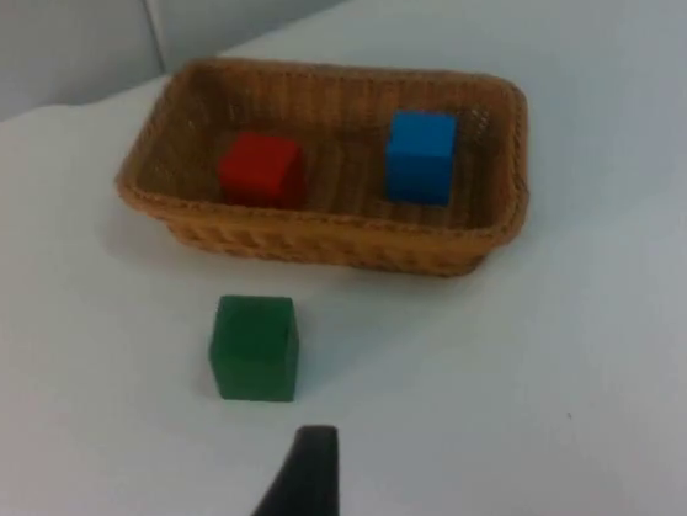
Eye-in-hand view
which one closer to camera, the spot at x=337, y=10 or the green cube located at x=254, y=349? the green cube located at x=254, y=349
What's the camera-distance offset of the spot at x=15, y=185 beyond the spot at x=111, y=512? (Unit: centimetres) A rough figure will do. 21 cm
Report the point-to-point distance between the spot at x=337, y=10 and the green cube located at x=254, y=349. (Unit: centimetres) A rough figure will do. 50 cm
Range to the spot at x=136, y=387? (Unit: centimetres) A rough figure will do. 50 cm
